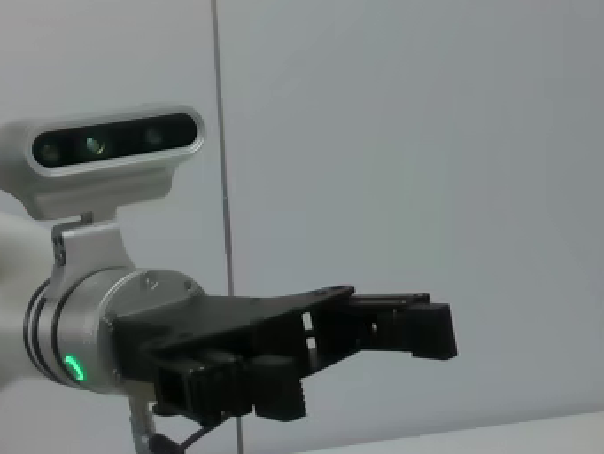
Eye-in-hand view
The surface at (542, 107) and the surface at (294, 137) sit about 222 millimeters from each other.
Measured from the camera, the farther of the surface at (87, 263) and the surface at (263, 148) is the surface at (263, 148).
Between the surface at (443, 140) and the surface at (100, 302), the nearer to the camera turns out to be the surface at (100, 302).
